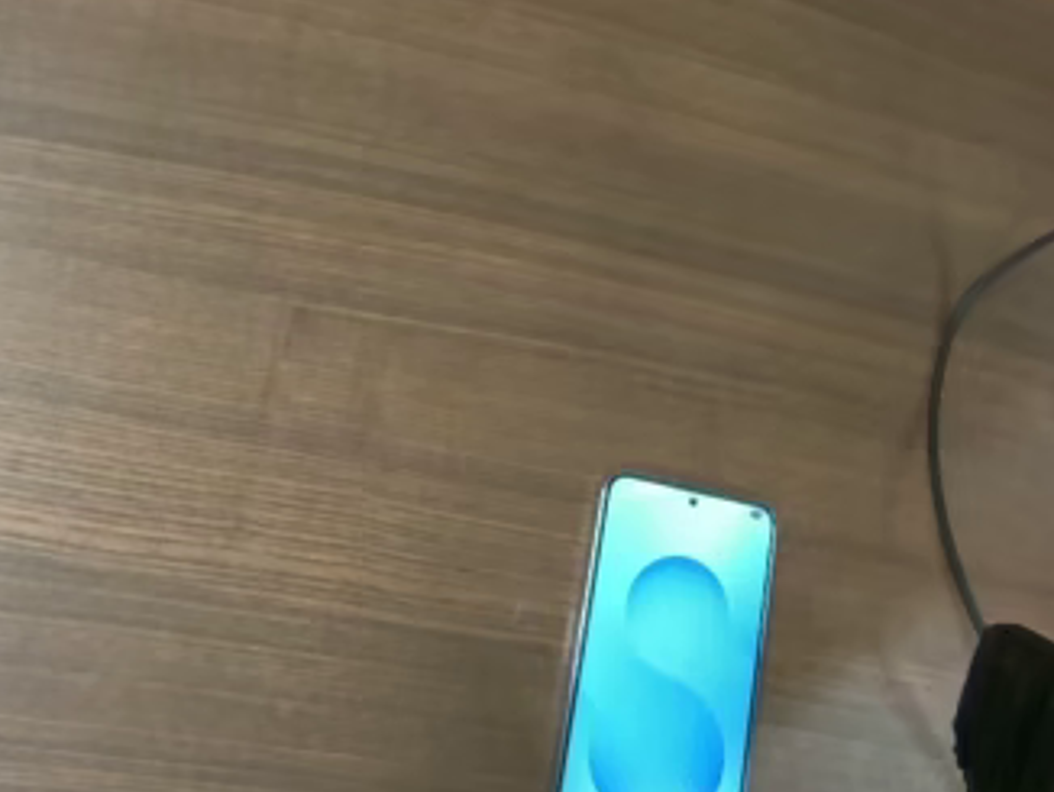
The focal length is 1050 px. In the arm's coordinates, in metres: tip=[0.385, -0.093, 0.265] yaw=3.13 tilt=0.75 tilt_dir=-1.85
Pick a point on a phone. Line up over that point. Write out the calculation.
Phone: at (648, 790)
Spot straight below the gripper: (268, 614)
Error right in the image ≈ 0.136 m
Error up in the image ≈ -0.060 m
Image right, in the arm's axes = (cos(yaw), sin(yaw)) = (cos(3.13), sin(3.13)) = (-1.000, 0.012)
Image up, in the arm's axes = (-sin(yaw), cos(yaw)) = (-0.012, -1.000)
Move = error right × image right + error up × image up = 0.136 × (-1.000, 0.012) + (-0.060) × (-0.012, -1.000) = (-0.135, 0.062) m
Goal = tip + move = (0.385, -0.093) + (-0.135, 0.062) = (0.250, -0.031) m
Distance to move = √((-0.135)² + 0.062²) = 0.149 m
Lined up already (within 0.02 m)? 0.149 ≥ 0.02, so no
